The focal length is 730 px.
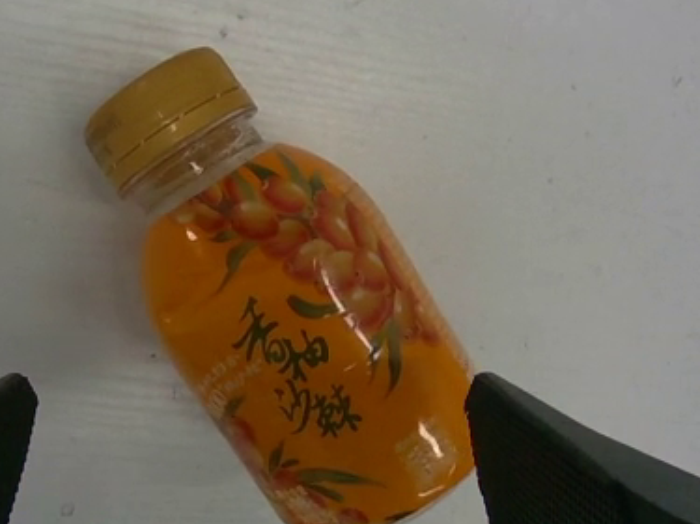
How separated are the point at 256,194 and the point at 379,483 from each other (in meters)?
0.069

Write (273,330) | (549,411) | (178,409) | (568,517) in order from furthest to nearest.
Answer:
(178,409) > (273,330) > (549,411) > (568,517)

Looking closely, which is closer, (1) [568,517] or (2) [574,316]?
(1) [568,517]

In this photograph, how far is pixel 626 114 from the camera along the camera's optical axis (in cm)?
25.9

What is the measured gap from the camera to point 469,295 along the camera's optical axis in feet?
0.806

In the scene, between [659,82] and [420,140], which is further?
[659,82]

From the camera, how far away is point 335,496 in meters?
0.160

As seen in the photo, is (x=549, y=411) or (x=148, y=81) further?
(x=148, y=81)

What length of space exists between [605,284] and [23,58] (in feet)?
0.668

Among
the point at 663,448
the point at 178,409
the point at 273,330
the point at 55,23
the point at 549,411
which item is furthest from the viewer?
the point at 663,448

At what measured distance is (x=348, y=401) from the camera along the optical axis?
0.157 metres

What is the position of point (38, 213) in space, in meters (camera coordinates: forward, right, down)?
(0.187, -0.082, -0.013)

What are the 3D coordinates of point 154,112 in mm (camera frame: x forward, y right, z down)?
(160, -44, -33)

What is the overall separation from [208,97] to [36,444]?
0.110 metres

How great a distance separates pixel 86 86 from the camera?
18.7cm

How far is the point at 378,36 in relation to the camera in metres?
0.218

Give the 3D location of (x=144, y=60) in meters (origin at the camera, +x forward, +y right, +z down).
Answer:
(0.192, -0.055, -0.053)

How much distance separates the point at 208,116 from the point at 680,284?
0.654 feet

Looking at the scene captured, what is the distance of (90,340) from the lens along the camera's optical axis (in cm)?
19.7

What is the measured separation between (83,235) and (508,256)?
0.137 metres

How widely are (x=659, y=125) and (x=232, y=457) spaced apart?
0.185 m

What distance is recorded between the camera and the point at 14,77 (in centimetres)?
17.9

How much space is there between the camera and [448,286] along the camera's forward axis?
242mm
